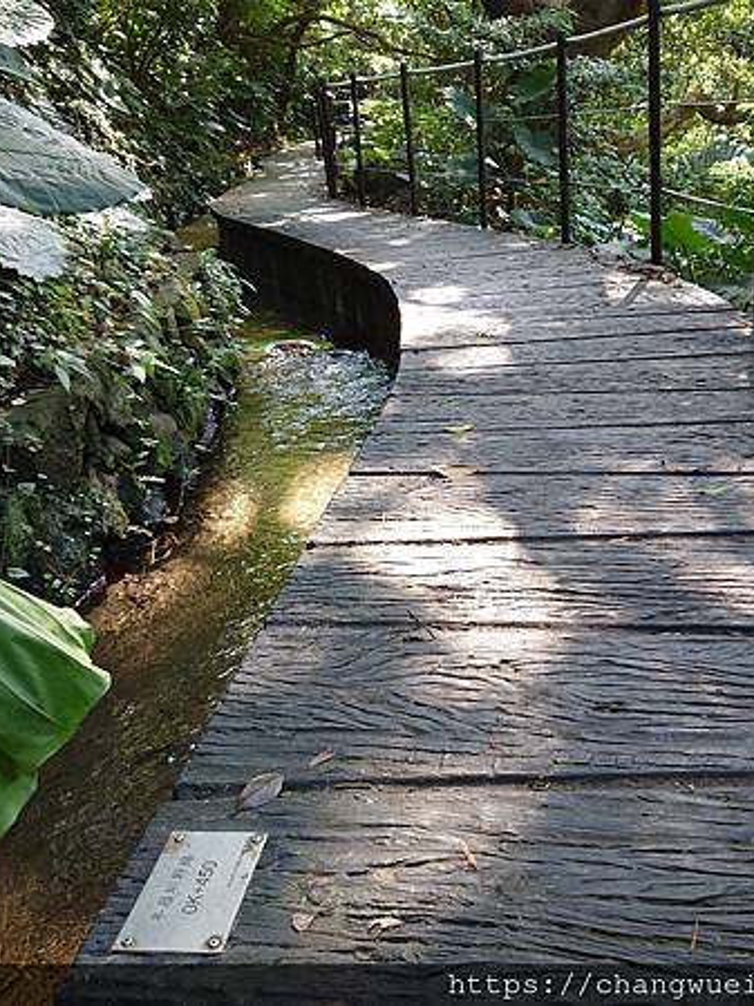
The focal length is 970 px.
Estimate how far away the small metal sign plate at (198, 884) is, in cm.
96.3
